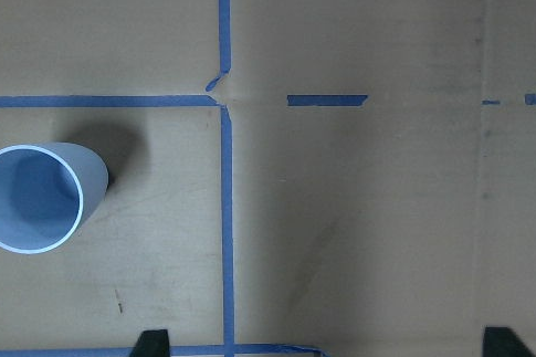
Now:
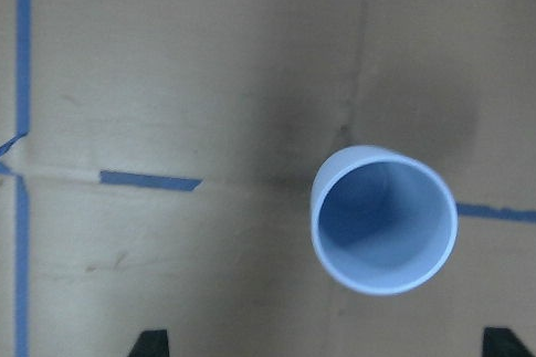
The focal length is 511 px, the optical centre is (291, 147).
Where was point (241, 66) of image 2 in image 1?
out of view
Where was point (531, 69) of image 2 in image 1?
out of view
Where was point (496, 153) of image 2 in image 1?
out of view
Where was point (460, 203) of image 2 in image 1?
out of view
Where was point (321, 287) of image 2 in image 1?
[468, 175]
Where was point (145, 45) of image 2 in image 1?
out of view
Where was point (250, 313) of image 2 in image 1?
[412, 203]
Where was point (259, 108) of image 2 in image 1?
[409, 32]
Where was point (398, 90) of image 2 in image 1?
[518, 6]
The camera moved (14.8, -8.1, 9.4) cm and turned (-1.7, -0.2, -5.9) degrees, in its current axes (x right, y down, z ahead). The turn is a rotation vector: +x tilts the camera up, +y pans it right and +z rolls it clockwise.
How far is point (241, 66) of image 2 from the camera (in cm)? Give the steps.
In image 1: out of view, so can't triangulate
Estimated depth ≈ 37.6 cm
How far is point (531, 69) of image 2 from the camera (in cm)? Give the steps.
In image 1: out of view, so can't triangulate
Estimated depth ≈ 38.1 cm
